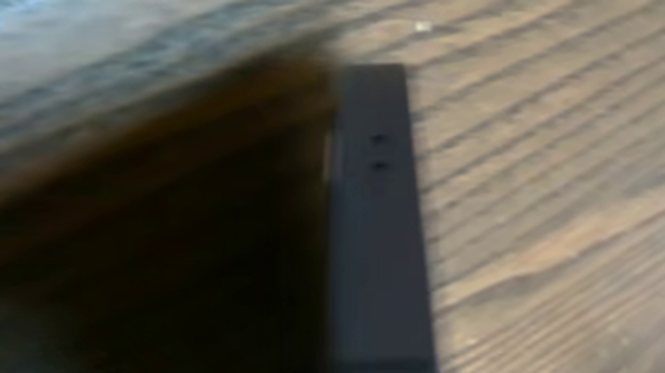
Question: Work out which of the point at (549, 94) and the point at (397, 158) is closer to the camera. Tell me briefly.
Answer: the point at (397, 158)

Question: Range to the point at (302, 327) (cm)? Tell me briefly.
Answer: I'd estimate 10.4 cm.

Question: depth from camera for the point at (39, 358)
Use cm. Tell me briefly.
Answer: 7.8 cm or so.

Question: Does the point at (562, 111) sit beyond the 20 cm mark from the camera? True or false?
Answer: False

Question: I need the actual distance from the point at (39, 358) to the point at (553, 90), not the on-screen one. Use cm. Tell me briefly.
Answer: Just about 9.4 cm.

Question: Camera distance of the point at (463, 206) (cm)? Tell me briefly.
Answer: Roughly 11.6 cm.

